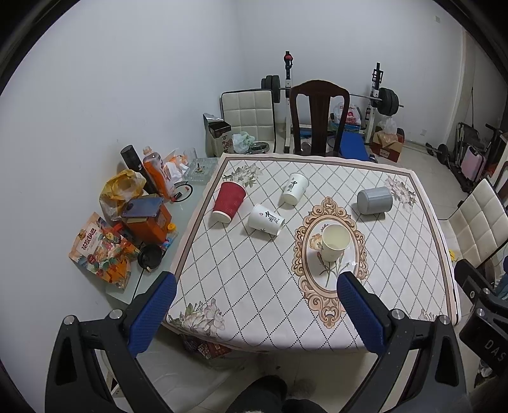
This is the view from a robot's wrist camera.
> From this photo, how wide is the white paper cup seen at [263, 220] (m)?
0.060 m
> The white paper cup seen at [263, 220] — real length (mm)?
92 mm
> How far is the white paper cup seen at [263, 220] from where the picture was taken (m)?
0.523 m
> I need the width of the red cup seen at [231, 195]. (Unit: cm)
7.4 cm
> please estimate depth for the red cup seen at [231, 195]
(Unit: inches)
23.1 in
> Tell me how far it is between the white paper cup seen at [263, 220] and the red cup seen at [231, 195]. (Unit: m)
0.134 m
